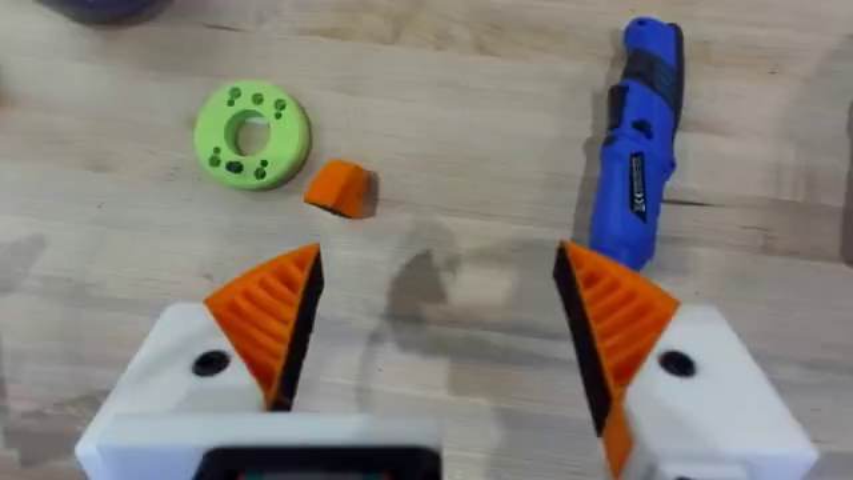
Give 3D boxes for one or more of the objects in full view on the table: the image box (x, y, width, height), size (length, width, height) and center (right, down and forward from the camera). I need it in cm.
1. small orange plastic piece: [304, 159, 65, 60]; [3.9, 2.4, 8.4]; [-6.2, -3.7, 36.1] cm
2. blue cordless screwdriver: [590, 17, 95, 254]; [18.4, 5.1, 4.4]; [15.8, -7.3, 37.0] cm
3. green plastic ring: [193, 81, 118, 108]; [9.0, 8.6, 2.5]; [-13.9, -8.2, 39.7] cm

